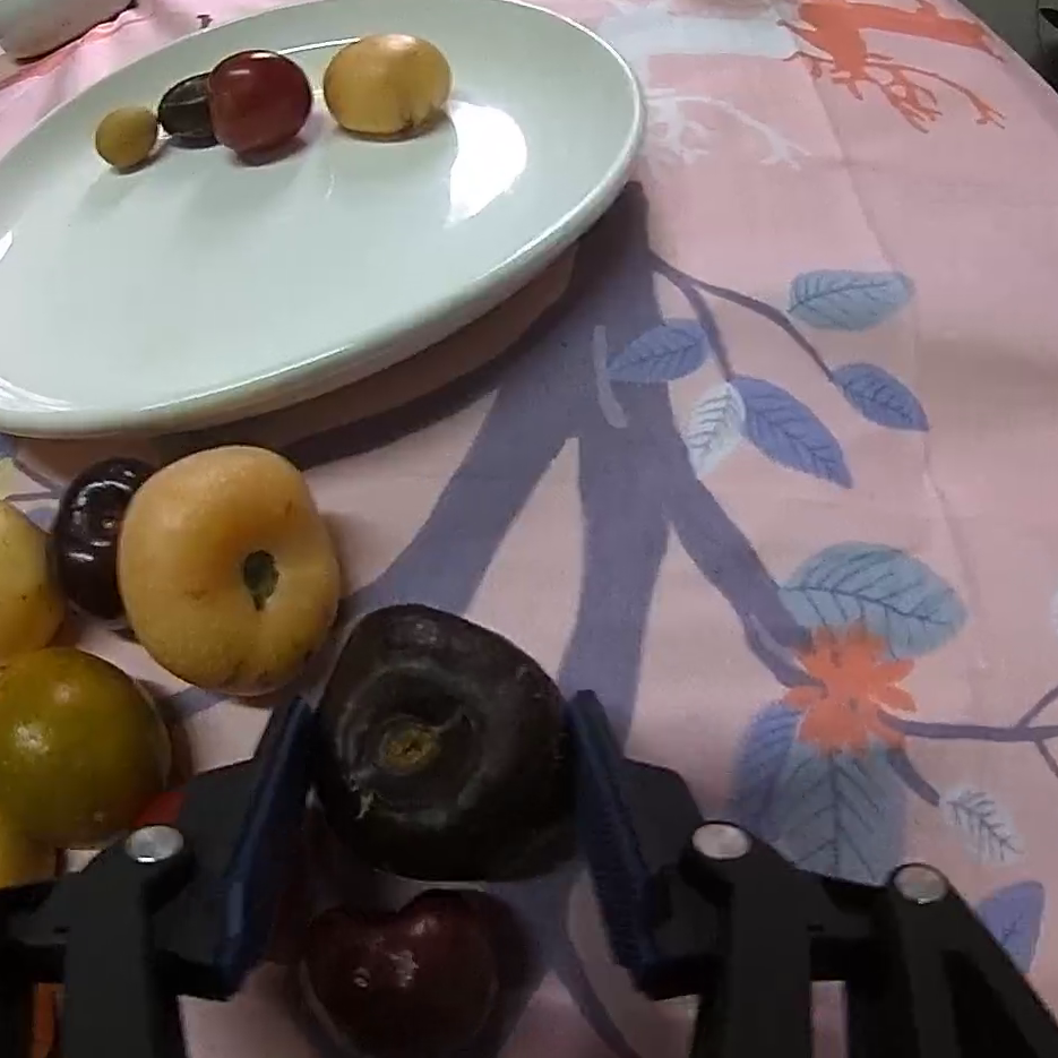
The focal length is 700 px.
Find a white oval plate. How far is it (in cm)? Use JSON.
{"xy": [225, 295], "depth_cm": 19.0}
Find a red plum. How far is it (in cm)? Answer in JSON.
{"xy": [259, 100], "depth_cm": 20.2}
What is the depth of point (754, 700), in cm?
12.1
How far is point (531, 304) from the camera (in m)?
0.174
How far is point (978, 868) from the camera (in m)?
0.092
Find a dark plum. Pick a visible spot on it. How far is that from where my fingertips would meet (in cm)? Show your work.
Where the fingertips would meet: pixel (447, 728), depth ≈ 12.9 cm
Dark plum: pixel (440, 759), depth ≈ 10.6 cm
Ahead = object depth − fingertip depth = 10.6 − 12.9 = -2.3 cm
Right of the fingertips ≈ -0.1 cm
Down from the fingertips ≈ -0.1 cm
Distance = √(ahead² + right² + down²) = √((-2.3)² + (-0.1)² + (-0.1)²) = 2.3 cm
